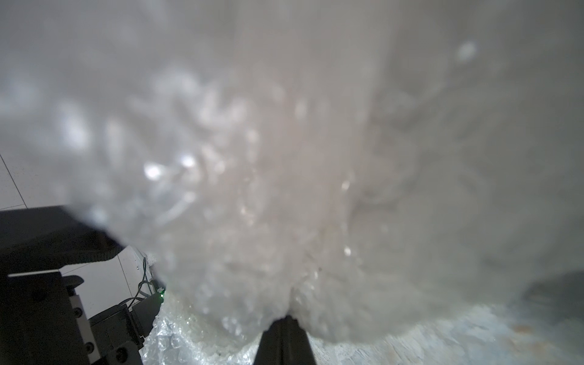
distance from camera to the surface at (x=474, y=327)? No need to be exact. -> 3 inches
Need depth of the surface at (x=522, y=295) from the camera. No need to be exact. -> 3 inches
Range to the surface at (x=308, y=342)? No need to be exact. -> 3 inches
How far back from the lens is the surface at (x=273, y=325)? No need to be exact. -> 3 inches
Which lies at a shorter distance from the camera: the surface at (x=333, y=352) or the surface at (x=46, y=338)? -> the surface at (x=46, y=338)
Estimate depth: the surface at (x=117, y=248). No need to be exact. -> 6 inches
